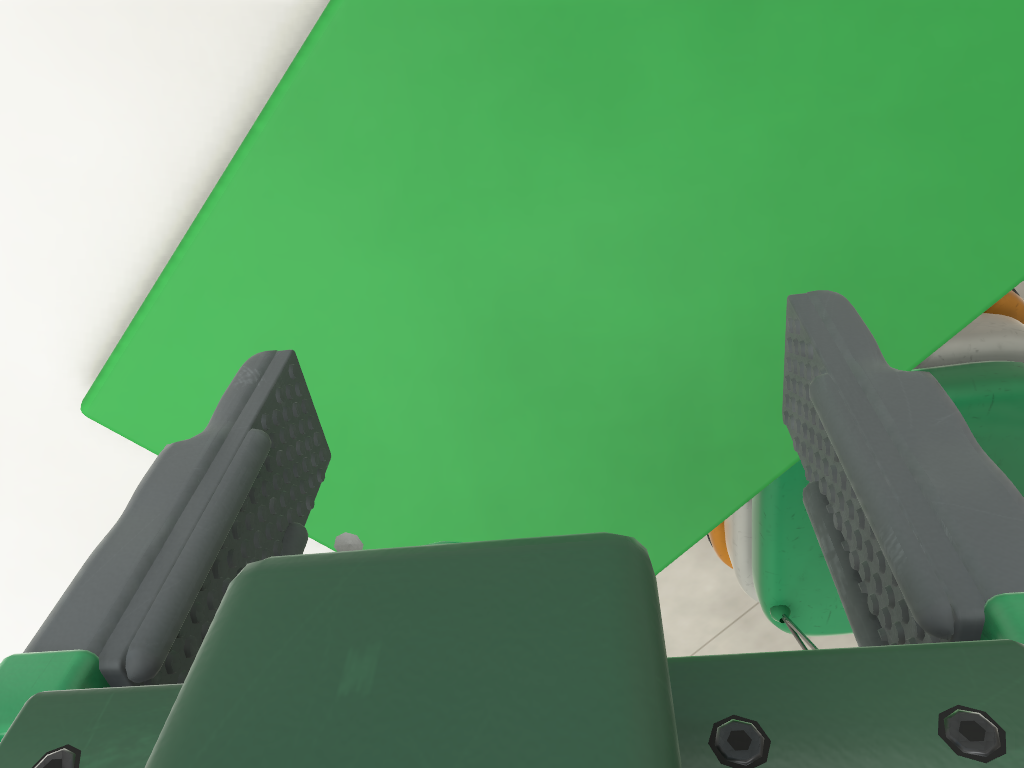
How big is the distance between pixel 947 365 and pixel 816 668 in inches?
41.13

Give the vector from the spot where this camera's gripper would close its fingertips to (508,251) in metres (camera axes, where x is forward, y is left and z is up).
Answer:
(0.066, 0.007, 0.037)

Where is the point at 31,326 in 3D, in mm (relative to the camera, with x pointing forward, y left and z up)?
(252, 154, 18)

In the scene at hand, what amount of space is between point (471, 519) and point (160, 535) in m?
0.171

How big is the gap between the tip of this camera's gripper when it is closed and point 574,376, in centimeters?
8.9

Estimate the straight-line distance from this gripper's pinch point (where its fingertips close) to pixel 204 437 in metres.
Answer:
0.064

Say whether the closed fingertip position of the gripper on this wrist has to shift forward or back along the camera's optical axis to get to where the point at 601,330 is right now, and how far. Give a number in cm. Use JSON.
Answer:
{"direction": "forward", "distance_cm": 7.9}

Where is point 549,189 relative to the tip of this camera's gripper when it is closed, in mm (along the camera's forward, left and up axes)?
(56, -5, 53)

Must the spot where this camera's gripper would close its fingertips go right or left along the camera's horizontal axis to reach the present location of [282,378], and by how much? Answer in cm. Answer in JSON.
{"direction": "left", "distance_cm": 4.9}

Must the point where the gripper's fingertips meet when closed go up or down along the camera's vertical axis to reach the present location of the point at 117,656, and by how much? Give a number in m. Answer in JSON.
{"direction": "down", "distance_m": 0.034}

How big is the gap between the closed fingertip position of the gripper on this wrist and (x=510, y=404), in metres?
0.094

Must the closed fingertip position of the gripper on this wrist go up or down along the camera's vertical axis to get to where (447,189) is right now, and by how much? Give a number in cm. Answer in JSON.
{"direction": "up", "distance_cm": 5.3}

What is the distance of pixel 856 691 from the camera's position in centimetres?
6.6

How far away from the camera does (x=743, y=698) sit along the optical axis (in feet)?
0.219

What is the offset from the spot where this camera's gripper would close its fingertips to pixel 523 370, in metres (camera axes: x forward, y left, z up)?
(0.087, 0.002, 0.004)

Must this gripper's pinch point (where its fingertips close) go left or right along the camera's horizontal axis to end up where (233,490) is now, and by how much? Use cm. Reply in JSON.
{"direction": "left", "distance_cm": 4.9}

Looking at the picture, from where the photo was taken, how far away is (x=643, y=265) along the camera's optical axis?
0.226 meters

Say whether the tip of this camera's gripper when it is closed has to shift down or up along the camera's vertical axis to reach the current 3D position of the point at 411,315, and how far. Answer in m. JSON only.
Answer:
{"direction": "up", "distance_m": 0.020}

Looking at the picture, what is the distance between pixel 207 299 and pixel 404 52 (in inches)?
3.65

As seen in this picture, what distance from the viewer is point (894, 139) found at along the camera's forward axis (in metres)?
0.208
